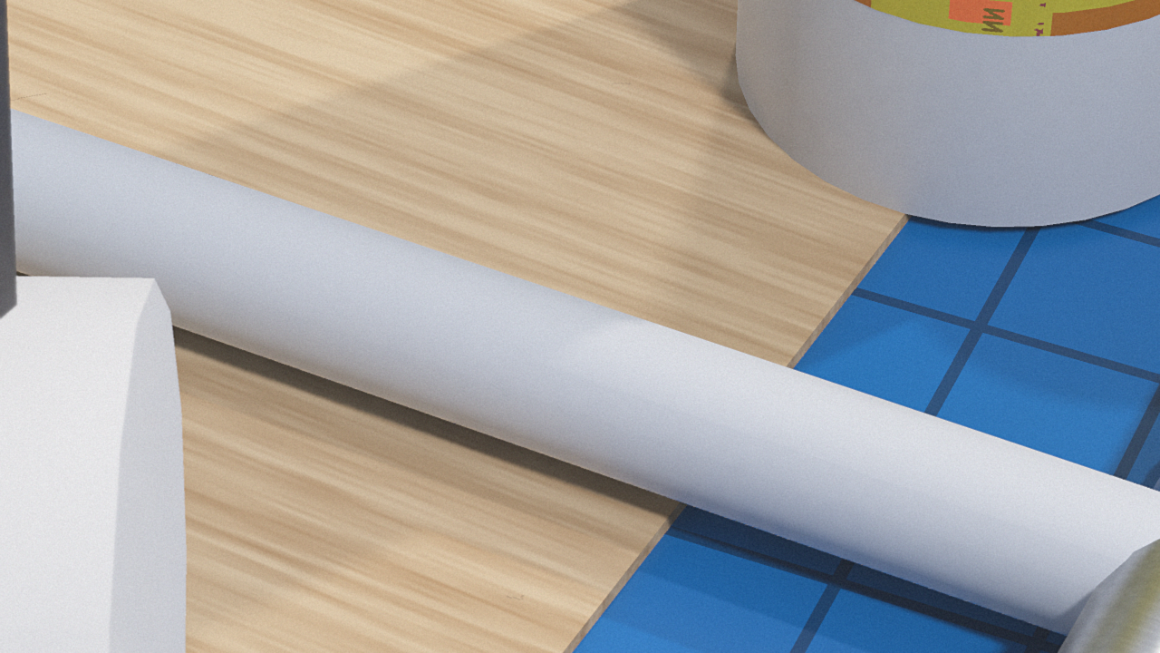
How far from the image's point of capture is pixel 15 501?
39.2cm

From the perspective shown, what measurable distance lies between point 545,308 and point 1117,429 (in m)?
0.096

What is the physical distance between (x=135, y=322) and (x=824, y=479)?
0.272 m

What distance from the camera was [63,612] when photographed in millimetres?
388

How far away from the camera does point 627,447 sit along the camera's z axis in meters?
0.679

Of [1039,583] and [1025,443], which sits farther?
[1025,443]

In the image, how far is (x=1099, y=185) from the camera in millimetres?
741

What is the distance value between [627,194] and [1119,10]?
0.090m

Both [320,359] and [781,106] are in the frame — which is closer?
[320,359]

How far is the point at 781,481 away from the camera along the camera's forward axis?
0.669m

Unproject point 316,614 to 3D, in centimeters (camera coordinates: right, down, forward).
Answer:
(-4.0, 4.3, 67.3)

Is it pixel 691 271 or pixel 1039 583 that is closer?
pixel 1039 583

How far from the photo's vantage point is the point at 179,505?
1.485ft

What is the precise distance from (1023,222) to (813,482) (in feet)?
0.308

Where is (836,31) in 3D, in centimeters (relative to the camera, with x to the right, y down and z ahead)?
(4.2, -4.8, 73.0)

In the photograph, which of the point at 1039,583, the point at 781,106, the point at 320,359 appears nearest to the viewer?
the point at 1039,583

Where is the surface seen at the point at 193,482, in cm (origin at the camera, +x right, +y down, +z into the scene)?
(-6.0, 2.4, 69.5)

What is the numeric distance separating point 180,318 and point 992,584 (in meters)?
0.140

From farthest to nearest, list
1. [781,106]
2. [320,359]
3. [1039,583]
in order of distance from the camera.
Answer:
[781,106] → [320,359] → [1039,583]

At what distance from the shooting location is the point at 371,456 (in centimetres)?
70.0

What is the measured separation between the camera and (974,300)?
2.405ft

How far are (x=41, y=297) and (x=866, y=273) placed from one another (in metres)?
0.337

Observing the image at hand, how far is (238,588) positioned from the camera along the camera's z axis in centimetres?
67.7
